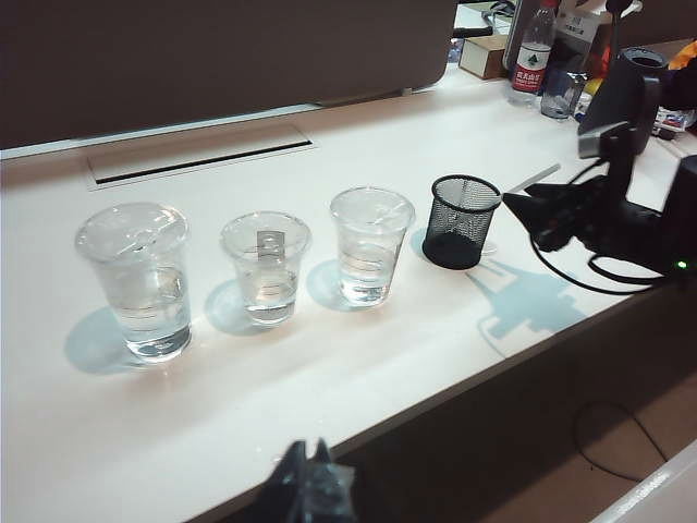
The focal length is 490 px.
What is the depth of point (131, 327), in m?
0.49
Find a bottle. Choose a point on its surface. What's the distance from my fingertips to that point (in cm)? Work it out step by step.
Where the fingertips would meet: at (309, 461), depth ≈ 9.5 cm
Bottle: at (538, 38), depth ≈ 107.7 cm
Ahead = object depth - fingertip depth = 107.7 - 9.5 = 98.2 cm
Right of the fingertips ≈ 40.1 cm
Down from the fingertips ≈ -52.4 cm
Straight-line distance = sqrt(ahead^2 + right^2 + down^2) = sqrt(98.2^2 + 40.1^2 + (-52.4)^2) = 118.3 cm
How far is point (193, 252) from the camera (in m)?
0.67
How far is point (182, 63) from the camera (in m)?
0.86
